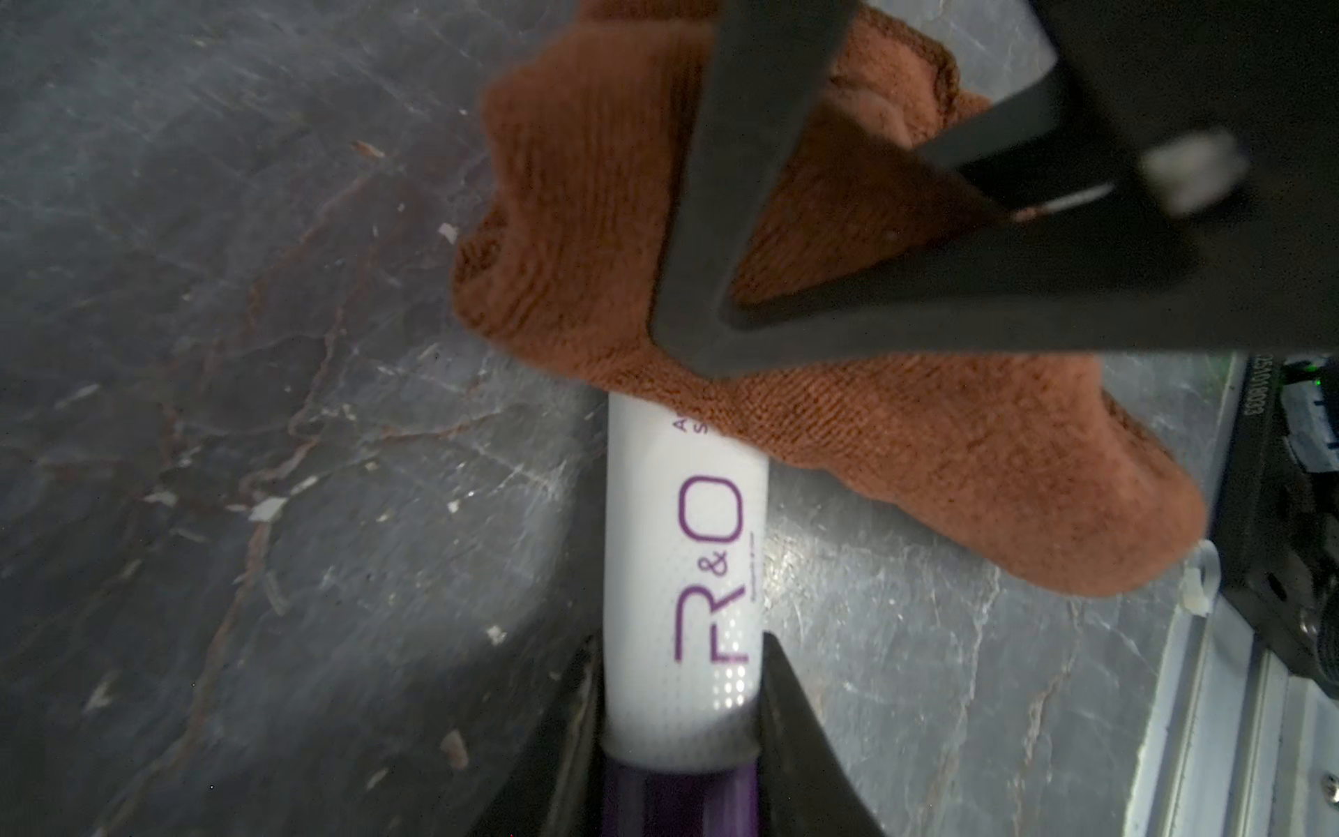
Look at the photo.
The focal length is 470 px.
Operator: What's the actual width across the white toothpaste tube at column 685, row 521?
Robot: About 0.027 meters, judging by the image.
